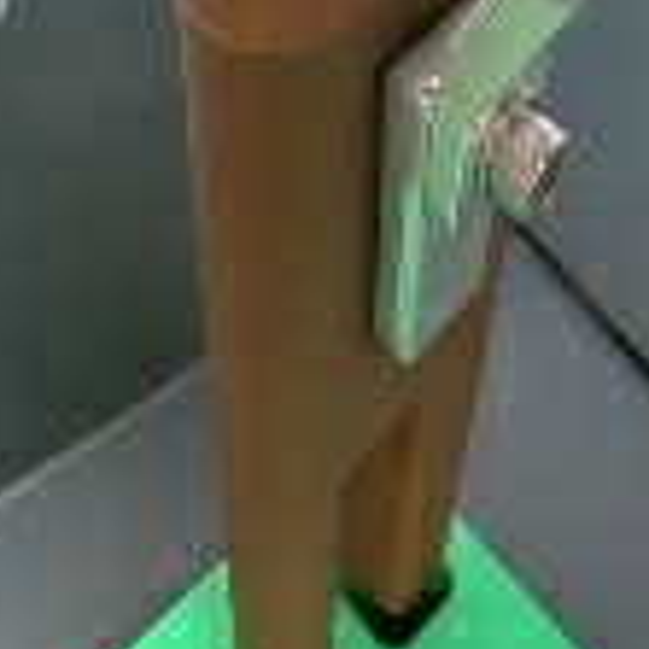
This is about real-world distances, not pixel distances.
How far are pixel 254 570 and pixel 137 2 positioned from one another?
161mm

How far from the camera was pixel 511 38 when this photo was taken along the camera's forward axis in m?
0.109

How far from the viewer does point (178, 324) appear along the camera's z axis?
1.082 feet

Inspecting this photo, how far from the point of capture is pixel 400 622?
23.9 cm

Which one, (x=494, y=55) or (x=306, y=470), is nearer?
(x=494, y=55)

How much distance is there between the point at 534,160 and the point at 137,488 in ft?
0.735

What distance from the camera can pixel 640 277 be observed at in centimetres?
34.6

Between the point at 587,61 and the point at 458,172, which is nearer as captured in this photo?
the point at 458,172

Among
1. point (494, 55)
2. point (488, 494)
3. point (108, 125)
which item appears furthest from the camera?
point (488, 494)

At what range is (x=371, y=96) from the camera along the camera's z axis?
117mm

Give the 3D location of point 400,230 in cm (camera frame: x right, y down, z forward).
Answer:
(1.1, -1.0, 12.9)

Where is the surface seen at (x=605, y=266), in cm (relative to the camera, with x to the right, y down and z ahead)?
(10.8, -1.7, 35.5)

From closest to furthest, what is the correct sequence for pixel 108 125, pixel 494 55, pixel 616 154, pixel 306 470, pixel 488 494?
pixel 494 55 → pixel 306 470 → pixel 108 125 → pixel 488 494 → pixel 616 154

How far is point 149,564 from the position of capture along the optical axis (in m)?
0.295

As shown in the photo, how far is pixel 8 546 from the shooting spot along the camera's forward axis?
0.970 feet

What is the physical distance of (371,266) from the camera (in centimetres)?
13.8

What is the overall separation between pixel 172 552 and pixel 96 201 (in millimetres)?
89

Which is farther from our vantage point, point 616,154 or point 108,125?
point 616,154

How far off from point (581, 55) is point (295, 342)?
0.885 ft

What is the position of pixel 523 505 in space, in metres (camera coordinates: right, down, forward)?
(0.068, 0.047, 0.312)

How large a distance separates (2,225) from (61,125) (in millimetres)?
29

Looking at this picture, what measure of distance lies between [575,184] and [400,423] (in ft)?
0.672

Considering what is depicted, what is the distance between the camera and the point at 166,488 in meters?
0.310
